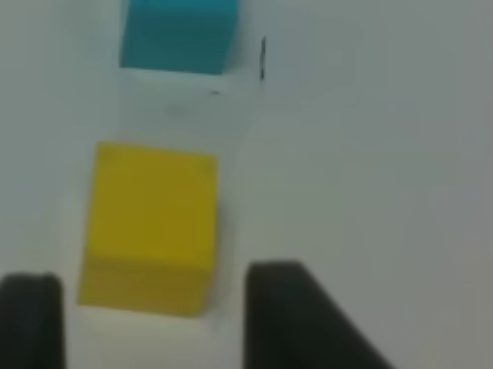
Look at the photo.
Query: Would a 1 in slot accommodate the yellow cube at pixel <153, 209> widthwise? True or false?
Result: false
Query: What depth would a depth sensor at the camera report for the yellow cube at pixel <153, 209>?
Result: 14.1 in
